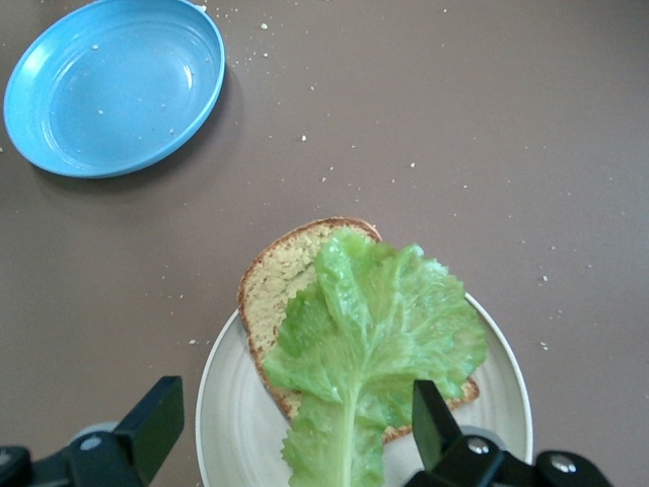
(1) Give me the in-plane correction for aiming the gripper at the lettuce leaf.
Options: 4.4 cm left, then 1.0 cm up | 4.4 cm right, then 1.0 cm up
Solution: 4.4 cm right, then 1.0 cm up
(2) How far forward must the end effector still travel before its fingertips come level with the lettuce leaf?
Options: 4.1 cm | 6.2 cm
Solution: 6.2 cm
